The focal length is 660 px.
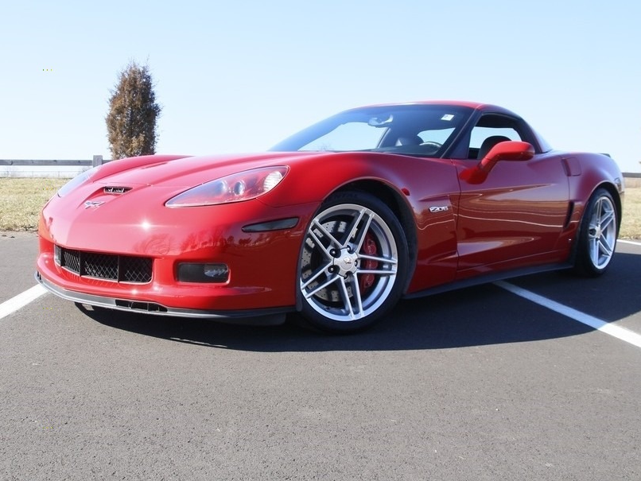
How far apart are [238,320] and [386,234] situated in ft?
3.05

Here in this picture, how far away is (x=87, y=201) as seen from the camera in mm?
3255

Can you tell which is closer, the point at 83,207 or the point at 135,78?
the point at 83,207

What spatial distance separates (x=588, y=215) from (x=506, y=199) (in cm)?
125

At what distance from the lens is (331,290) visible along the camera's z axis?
132 inches

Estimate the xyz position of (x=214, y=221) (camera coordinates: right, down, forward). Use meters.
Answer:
(-0.46, -0.08, 2.86)

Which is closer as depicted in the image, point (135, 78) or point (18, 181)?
point (18, 181)

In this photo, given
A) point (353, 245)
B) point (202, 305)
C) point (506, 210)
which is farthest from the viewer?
point (506, 210)

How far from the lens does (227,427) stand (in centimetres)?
209

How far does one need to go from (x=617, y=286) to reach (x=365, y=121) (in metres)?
2.23

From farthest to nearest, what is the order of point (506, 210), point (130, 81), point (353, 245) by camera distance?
1. point (130, 81)
2. point (506, 210)
3. point (353, 245)

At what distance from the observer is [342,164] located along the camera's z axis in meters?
3.22

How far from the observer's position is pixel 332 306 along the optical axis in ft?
11.0

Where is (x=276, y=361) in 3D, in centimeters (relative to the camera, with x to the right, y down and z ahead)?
(-19, 51, 280)

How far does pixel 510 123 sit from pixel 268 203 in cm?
251

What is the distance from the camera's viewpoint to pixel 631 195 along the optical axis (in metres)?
19.3

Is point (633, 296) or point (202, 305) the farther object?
point (633, 296)

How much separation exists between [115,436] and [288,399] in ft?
2.04

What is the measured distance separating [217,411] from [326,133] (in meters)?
2.59

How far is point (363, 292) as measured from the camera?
3.48 m

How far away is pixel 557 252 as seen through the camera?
4.80 meters

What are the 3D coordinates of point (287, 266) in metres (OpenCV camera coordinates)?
(-0.15, 0.12, 2.98)

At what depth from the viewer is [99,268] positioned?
3043mm
